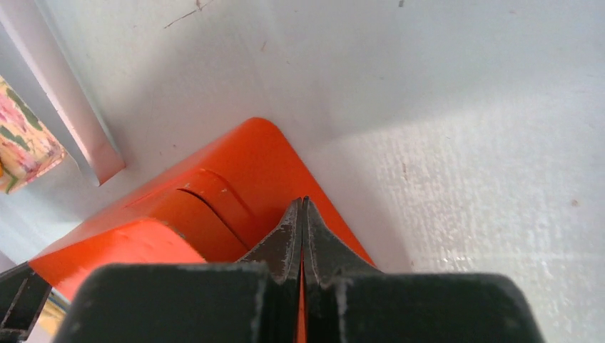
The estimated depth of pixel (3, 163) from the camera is 33 centimeters.
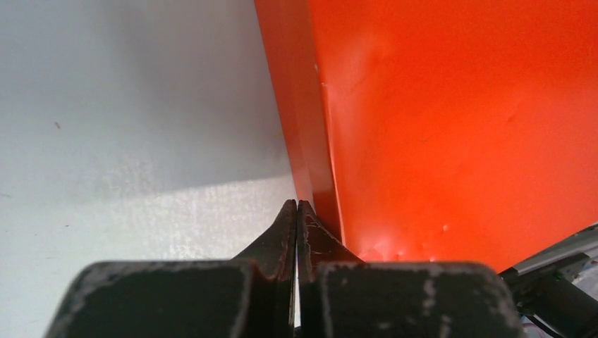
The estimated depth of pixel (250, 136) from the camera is 15 centimeters.
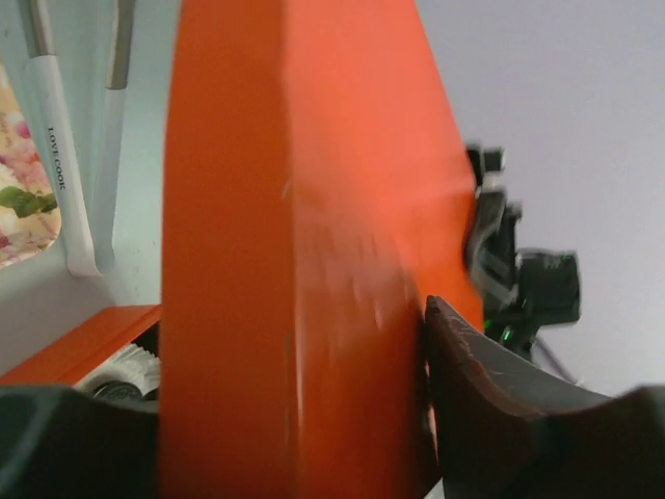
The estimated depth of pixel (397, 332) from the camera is 11 centimeters.
